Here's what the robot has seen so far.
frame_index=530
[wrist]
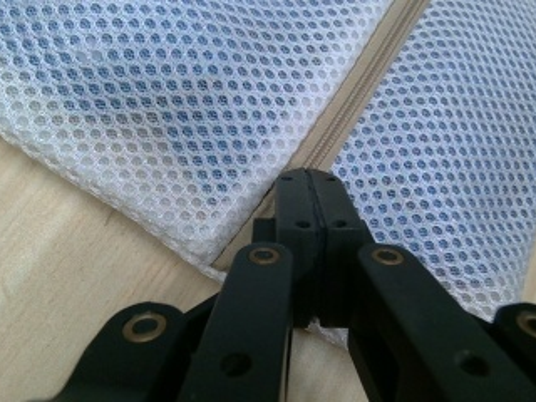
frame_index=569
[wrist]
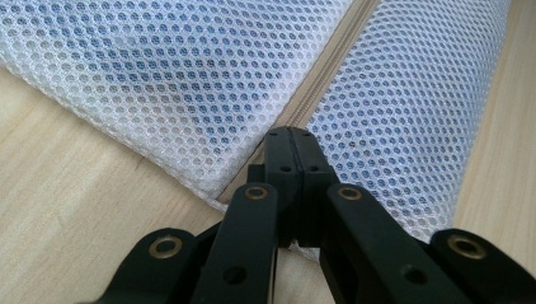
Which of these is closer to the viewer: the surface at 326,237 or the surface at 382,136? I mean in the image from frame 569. surface at 326,237
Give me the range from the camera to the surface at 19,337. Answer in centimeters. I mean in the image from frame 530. 9.2
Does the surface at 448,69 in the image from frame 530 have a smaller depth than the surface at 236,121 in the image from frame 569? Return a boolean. False
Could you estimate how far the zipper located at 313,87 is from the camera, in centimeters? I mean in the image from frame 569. 11.7
